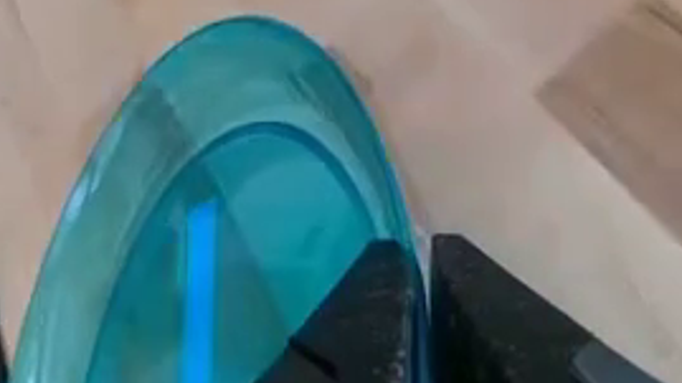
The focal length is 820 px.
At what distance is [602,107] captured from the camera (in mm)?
202

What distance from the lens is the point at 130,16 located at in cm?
31.9

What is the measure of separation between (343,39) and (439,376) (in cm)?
17.8

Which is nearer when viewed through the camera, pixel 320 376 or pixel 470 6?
pixel 320 376

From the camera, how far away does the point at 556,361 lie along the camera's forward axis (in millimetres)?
72

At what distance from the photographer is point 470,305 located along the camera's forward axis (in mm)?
83

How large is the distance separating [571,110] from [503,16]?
0.04 m

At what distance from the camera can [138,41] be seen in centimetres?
30.9

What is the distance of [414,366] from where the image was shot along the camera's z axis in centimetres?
7.8

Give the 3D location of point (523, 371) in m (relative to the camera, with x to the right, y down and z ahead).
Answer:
(0.015, 0.015, 0.070)

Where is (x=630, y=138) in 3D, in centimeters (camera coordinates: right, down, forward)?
(6.9, -1.3, 19.6)

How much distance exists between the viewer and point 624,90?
7.91 inches

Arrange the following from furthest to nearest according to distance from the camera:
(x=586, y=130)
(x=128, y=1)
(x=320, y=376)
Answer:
(x=128, y=1), (x=586, y=130), (x=320, y=376)

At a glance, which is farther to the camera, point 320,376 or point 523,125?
point 523,125

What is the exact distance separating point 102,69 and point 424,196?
6.14 inches

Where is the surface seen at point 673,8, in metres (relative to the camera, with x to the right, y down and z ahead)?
(0.083, -0.046, 0.202)

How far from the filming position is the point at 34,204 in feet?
1.00

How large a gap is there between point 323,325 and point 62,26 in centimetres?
29.7

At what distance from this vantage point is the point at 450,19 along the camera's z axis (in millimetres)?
237

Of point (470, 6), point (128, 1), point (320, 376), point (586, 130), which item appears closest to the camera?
point (320, 376)

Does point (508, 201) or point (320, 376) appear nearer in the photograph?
point (320, 376)

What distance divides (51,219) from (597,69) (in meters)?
0.19

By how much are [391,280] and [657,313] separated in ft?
0.36
